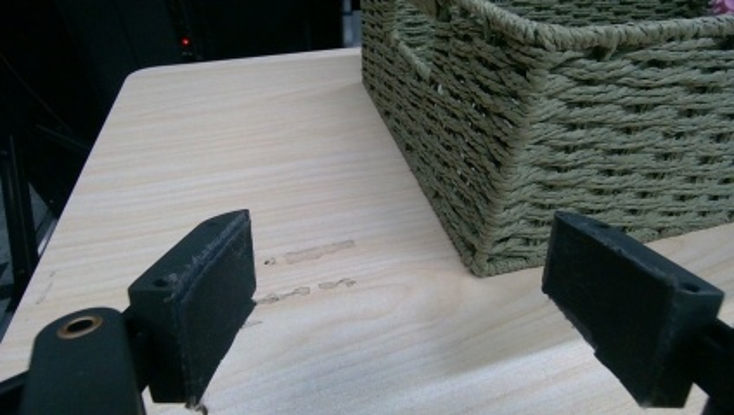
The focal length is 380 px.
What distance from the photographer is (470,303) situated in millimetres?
192

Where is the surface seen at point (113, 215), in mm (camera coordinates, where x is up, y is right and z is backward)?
(-5, -164, -241)

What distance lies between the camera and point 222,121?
326mm

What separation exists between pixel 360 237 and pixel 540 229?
99 millimetres

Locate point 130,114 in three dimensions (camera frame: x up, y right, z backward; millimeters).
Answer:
(84, -214, -337)

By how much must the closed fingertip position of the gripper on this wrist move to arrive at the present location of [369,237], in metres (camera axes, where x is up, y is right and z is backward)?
(-0.011, -0.008, -0.112)

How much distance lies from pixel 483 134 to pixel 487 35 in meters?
0.04

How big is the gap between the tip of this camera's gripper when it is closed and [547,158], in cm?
8.7

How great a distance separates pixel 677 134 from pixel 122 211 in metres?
0.31

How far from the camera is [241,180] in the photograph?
0.27m

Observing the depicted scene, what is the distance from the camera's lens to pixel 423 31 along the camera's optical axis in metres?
0.36

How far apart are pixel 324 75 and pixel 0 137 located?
92.4 cm

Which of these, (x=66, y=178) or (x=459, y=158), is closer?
(x=459, y=158)

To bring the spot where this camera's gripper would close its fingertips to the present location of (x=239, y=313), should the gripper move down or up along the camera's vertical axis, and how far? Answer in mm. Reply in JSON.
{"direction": "down", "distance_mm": 18}

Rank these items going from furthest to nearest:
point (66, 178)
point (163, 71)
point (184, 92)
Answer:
point (66, 178)
point (163, 71)
point (184, 92)

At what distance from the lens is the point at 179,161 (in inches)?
11.19

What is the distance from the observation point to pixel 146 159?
28.6 centimetres

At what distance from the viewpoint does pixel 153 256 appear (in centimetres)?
21.5

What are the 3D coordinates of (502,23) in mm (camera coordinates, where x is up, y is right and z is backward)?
(70, 51, -141)

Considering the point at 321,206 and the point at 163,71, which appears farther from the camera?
the point at 163,71

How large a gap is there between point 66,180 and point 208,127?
1031 millimetres

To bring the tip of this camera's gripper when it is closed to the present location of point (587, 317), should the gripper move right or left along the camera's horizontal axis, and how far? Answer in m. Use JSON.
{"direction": "right", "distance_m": 0.041}

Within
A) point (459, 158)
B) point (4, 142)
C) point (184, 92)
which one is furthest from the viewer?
point (4, 142)

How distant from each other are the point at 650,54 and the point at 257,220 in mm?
212

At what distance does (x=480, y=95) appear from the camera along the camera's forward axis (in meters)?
0.17

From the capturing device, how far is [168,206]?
0.810 ft

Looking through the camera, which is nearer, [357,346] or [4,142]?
[357,346]
